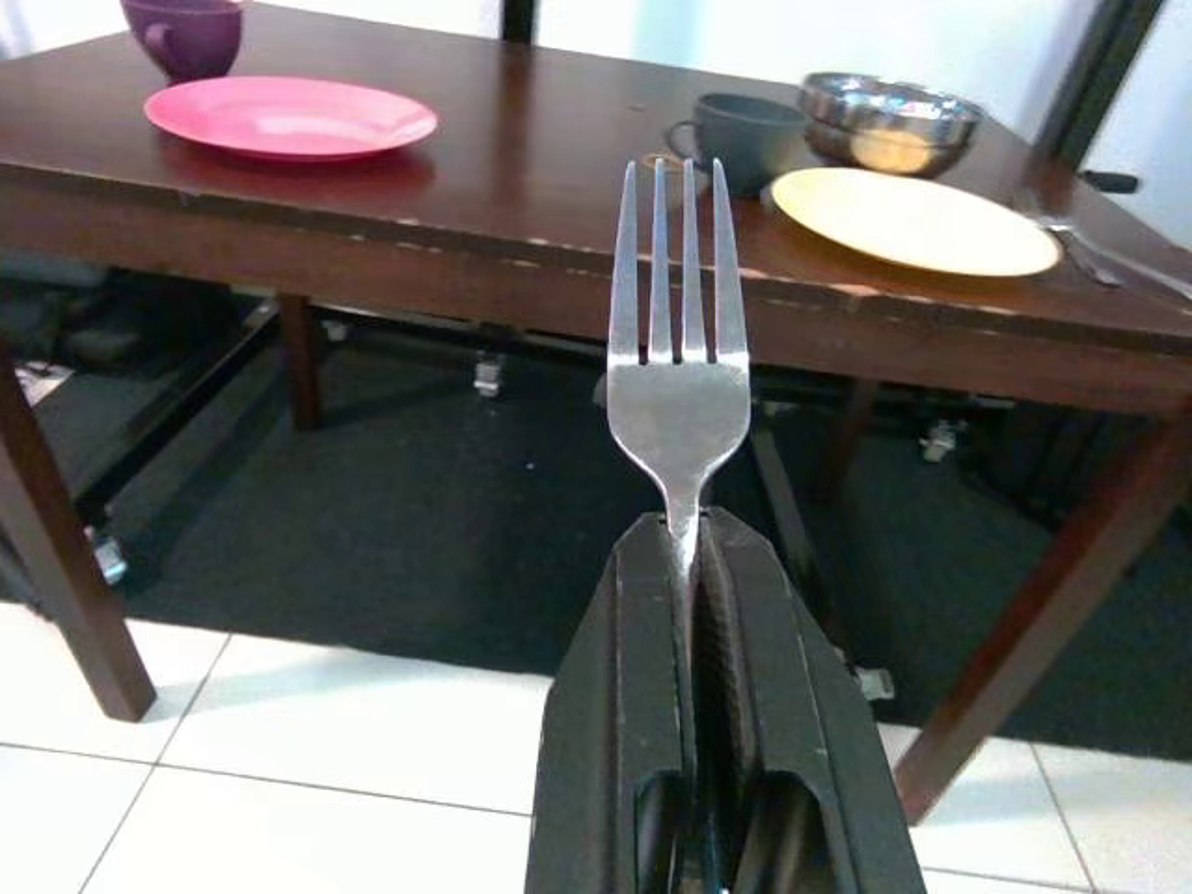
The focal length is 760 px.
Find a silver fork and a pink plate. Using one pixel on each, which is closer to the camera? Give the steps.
Silver fork: pixel (677, 408), depth ≈ 11.7 cm
Pink plate: pixel (287, 120), depth ≈ 56.9 cm
Comparison: 11.7 < 56.9
Closer: silver fork
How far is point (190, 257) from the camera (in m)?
0.495
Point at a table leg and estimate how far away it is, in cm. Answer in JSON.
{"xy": [1127, 503], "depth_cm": 58.0}
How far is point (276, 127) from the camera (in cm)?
55.3
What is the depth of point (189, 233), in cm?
48.5
